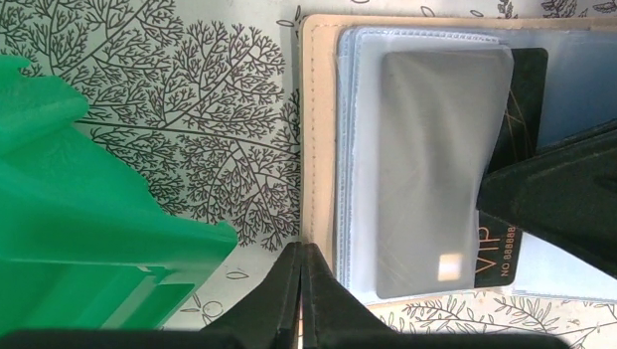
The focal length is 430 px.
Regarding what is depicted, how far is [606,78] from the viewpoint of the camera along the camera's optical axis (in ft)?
0.503

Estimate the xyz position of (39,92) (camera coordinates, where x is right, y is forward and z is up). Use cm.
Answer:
(-6.2, 9.8, 1.9)

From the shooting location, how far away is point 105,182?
10.7 cm

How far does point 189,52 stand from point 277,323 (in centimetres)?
8.6

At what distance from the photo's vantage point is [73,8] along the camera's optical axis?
118mm

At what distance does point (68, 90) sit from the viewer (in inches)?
4.46

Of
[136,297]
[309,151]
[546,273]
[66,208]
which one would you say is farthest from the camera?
[546,273]

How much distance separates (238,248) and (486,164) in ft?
0.295

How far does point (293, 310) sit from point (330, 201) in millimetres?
59

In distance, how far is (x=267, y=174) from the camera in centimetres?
14.2

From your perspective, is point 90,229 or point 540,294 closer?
point 90,229

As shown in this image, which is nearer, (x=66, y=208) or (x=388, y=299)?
(x=66, y=208)

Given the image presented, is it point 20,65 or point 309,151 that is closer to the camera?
point 20,65

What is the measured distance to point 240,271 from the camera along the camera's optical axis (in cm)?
14.7

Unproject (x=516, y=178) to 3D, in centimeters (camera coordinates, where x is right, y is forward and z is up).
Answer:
(6.4, 13.2, -0.1)

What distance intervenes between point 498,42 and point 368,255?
0.083 meters

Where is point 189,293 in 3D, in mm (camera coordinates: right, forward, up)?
(-30, 106, -30)

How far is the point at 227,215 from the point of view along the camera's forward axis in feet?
0.464

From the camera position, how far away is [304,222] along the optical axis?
14.6cm

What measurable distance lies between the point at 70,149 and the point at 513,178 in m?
0.124

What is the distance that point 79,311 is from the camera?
0.134 m

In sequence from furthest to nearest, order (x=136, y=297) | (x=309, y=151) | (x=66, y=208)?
1. (x=309, y=151)
2. (x=136, y=297)
3. (x=66, y=208)

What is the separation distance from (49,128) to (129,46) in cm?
4.2
